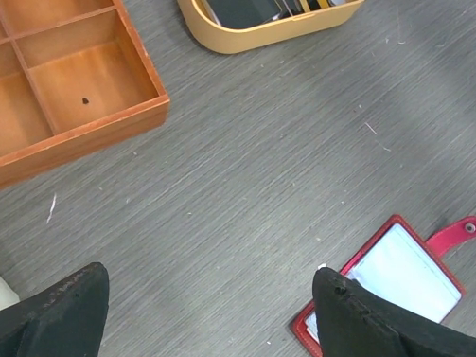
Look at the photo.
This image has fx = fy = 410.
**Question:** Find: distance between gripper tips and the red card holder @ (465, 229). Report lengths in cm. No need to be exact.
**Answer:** 34 cm

